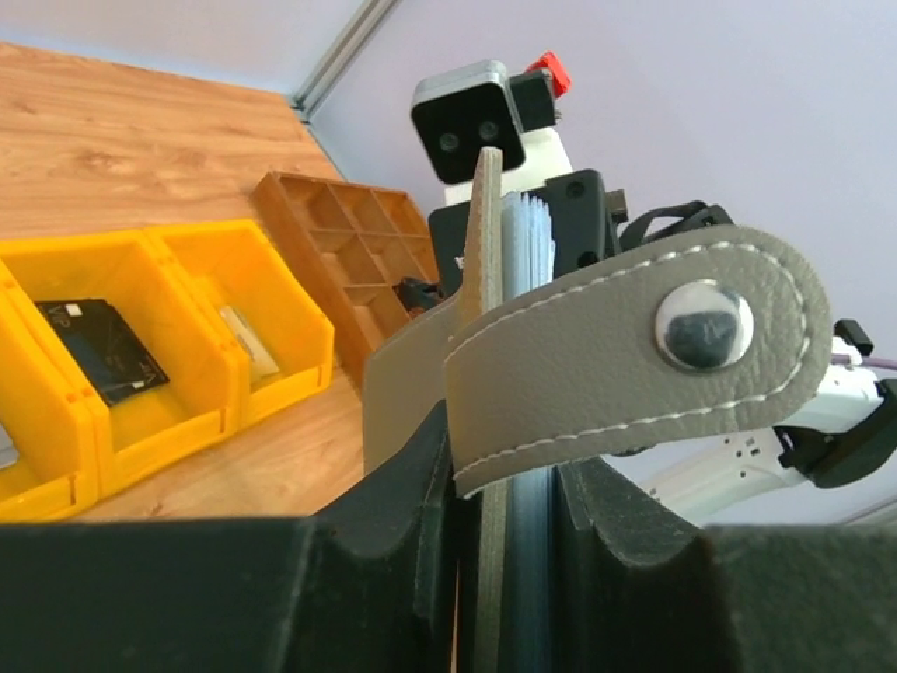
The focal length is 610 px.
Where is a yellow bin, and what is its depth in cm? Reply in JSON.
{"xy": [105, 267], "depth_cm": 48.4}
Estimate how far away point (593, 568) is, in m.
0.064
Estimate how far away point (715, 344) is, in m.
0.075
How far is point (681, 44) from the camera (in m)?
0.778
